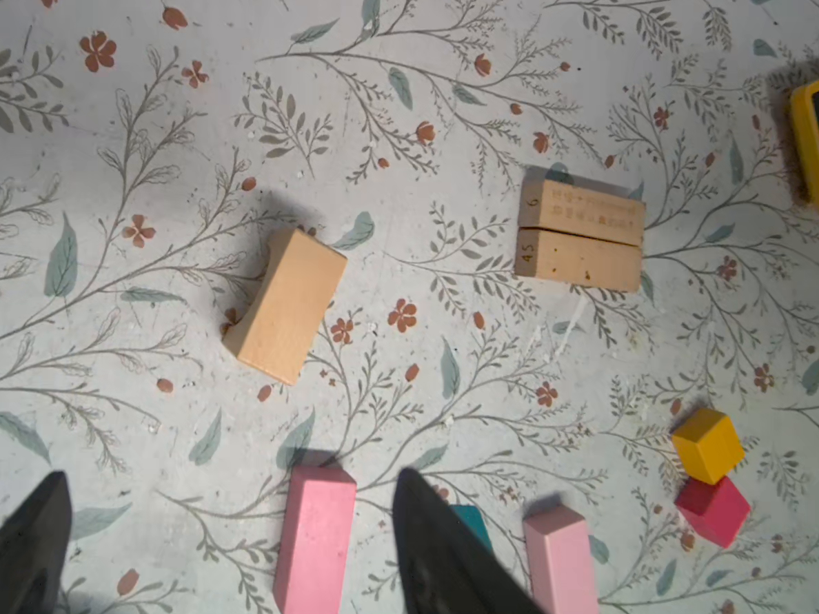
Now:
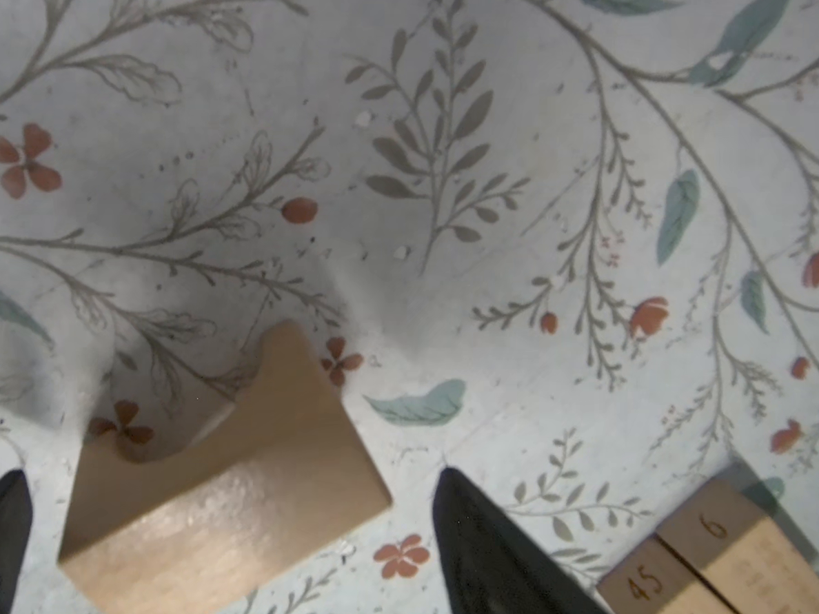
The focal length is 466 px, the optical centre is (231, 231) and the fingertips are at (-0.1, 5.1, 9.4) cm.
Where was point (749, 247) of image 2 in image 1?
[443, 78]
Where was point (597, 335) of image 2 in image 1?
[409, 154]
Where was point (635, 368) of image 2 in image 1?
[438, 157]
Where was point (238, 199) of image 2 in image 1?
[223, 195]
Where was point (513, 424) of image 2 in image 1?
[404, 216]
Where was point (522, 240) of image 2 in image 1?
[345, 138]
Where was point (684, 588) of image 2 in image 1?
[538, 238]
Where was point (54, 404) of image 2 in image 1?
[200, 329]
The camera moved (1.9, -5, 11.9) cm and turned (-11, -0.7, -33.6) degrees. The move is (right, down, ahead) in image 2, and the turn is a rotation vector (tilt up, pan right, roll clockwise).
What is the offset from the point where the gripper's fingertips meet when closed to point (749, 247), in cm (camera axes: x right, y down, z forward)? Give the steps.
Same point in image 1: (443, 78)
Lens distortion: small
Corrected for the turn = (443, 78) rotated by (11, 0.7, 33.6) degrees = (541, 135)
Parallax in x = 541 - 749 = -208 px
Pixels from centre = 541 - 231 = 310 px
Depth = (focal length * move right - pixels from centre * move ahead) / parallax = (466 * 1.9 - 310 * 11.9) / (-208) = (885.4 - 3689) / (-208) = -2803.6 / (-208) = 13.5 cm
Right of the camera = (x - centre x) * depth / focal length = (749 - 231) * 13.5 / 466 = 15.0 cm
Down from the camera = (y - centre y) * depth / focal length = (247 - 231) * 13.5 / 466 = 0.5 cm
From the fingertips = (right, down, depth) - fingertips = (15.0, 0.5, 13.5) - (-0.1, 5.1, 9.4) = (15.1, -4.6, 4.1) cm
Between the fingers? no
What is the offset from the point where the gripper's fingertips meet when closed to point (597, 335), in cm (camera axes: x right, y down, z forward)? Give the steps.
Same point in image 1: (409, 154)
Lens distortion: small, but non-square pixels can throw off triangulation
Depth: about 12.6 cm
Right of the camera: about 9.9 cm
Down from the camera: about 2.6 cm
From the fingertips = (right, down, depth) - fingertips = (9.9, 2.6, 12.6) - (-0.1, 5.1, 9.4) = (10.0, -2.5, 3.2) cm
Between the fingers? no
